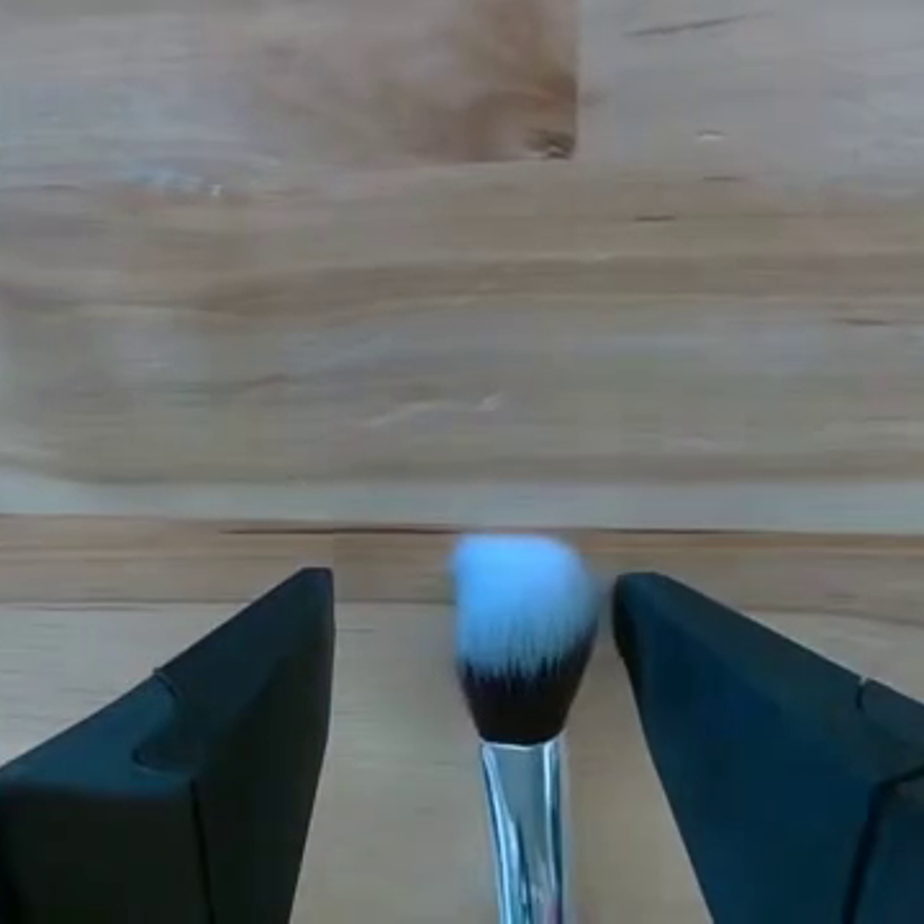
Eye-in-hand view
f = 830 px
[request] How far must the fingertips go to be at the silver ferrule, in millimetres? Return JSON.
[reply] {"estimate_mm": 28}
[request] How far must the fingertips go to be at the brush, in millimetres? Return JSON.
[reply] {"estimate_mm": 7}
